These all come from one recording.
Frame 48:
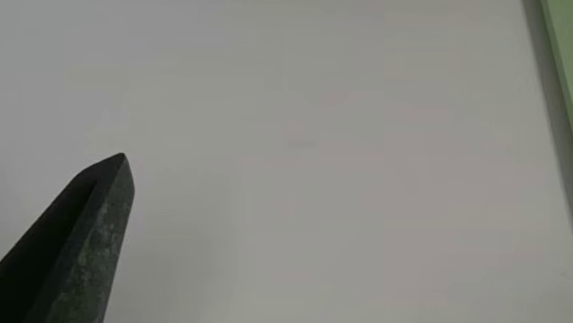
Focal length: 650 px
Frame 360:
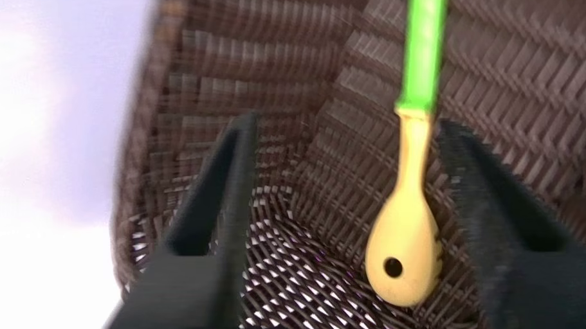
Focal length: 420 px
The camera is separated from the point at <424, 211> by 192 millimetres.
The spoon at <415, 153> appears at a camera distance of 191 millimetres.
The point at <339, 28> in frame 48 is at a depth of 374 millimetres.
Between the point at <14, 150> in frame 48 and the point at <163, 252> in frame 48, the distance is 98 millimetres.
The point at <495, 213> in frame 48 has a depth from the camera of 330 millimetres.
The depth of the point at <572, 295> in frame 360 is 78 millimetres.
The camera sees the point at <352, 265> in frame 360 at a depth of 240 millimetres.
